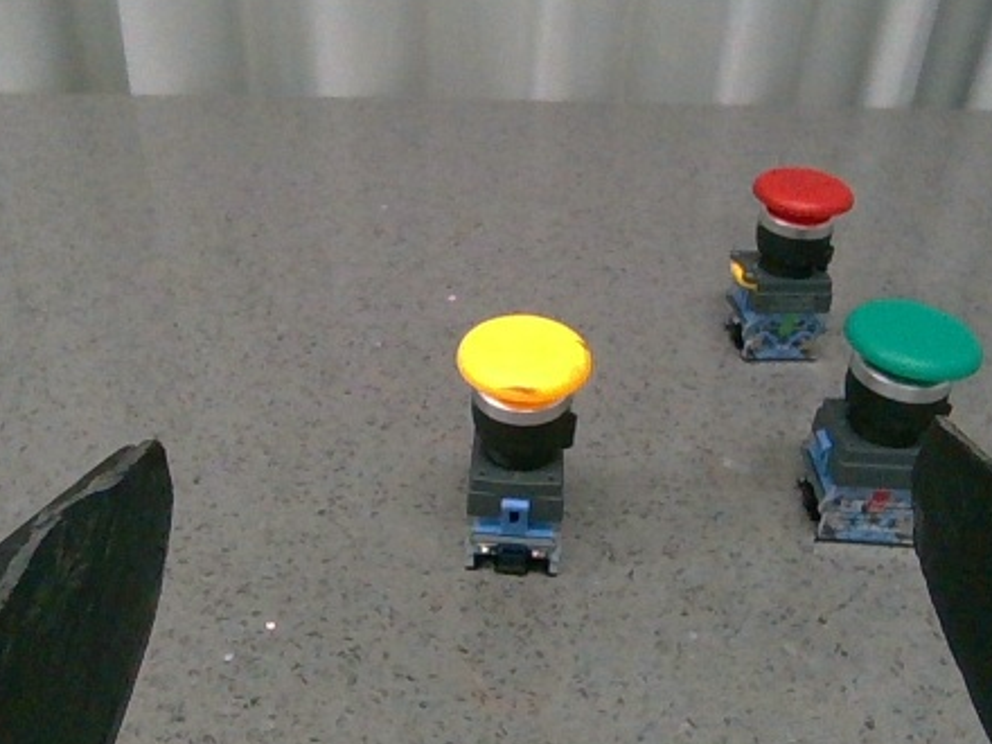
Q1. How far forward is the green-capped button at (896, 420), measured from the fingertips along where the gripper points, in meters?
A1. 0.132 m

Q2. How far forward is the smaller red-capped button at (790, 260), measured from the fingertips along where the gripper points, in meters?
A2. 0.240 m

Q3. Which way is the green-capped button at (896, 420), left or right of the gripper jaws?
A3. Right

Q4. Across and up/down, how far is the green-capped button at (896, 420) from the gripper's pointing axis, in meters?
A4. Right by 0.127 m, down by 0.103 m

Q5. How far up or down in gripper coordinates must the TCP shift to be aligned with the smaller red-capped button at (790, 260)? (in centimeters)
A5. Down by 10.8 cm

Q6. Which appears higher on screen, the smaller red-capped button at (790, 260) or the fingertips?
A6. The smaller red-capped button at (790, 260)

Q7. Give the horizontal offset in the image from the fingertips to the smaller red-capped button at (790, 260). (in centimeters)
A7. Right by 13.2 cm

